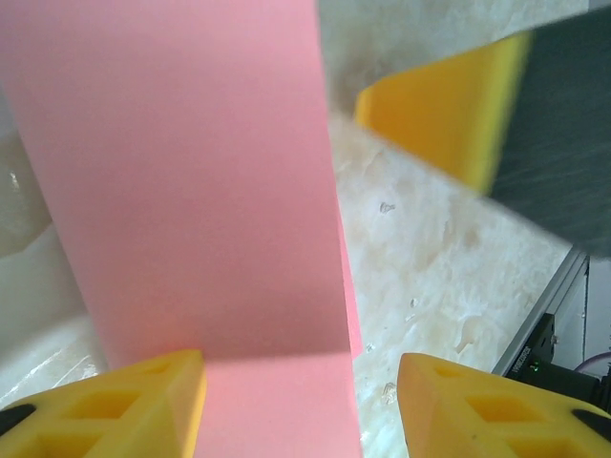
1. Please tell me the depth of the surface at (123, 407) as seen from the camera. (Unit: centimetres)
7.1
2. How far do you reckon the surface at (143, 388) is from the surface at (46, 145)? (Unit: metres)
0.059
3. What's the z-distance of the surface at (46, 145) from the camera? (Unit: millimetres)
85
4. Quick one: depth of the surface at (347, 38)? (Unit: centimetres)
17.0
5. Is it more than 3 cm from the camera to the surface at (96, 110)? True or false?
True
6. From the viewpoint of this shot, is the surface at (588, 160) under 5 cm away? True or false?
False
